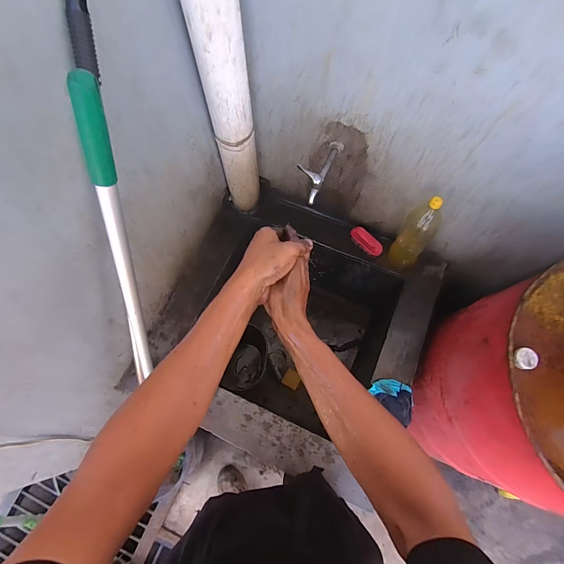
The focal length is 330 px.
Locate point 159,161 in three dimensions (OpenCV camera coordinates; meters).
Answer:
(-0.289, -0.285, 0.762)

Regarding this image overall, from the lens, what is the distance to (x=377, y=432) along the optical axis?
34.9 cm

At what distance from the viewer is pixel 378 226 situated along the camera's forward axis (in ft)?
3.648

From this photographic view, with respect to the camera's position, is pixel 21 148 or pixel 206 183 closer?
pixel 21 148

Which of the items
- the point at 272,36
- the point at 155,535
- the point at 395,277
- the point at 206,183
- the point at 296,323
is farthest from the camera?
the point at 155,535

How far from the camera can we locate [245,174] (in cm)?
100.1

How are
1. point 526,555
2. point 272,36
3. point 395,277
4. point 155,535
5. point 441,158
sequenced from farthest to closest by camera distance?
1. point 526,555
2. point 155,535
3. point 395,277
4. point 441,158
5. point 272,36

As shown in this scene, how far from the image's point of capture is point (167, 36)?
634 mm

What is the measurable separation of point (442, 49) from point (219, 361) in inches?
25.96

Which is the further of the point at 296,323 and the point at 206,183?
the point at 206,183

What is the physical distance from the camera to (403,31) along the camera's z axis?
1.916ft

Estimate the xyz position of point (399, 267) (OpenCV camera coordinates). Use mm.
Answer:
(404, -51, 1113)

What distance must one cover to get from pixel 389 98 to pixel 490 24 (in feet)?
0.679

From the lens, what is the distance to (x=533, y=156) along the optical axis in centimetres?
68.9

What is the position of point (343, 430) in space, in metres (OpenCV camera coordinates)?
(0.072, 0.173, 0.382)

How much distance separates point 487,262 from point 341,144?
59.6 centimetres

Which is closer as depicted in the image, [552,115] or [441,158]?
[552,115]

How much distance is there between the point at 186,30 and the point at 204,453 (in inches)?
55.56

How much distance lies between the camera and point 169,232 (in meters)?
0.935

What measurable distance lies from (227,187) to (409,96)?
0.653 m

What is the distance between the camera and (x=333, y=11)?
596 mm

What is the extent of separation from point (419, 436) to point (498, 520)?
0.884 metres

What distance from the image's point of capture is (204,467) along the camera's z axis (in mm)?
1367
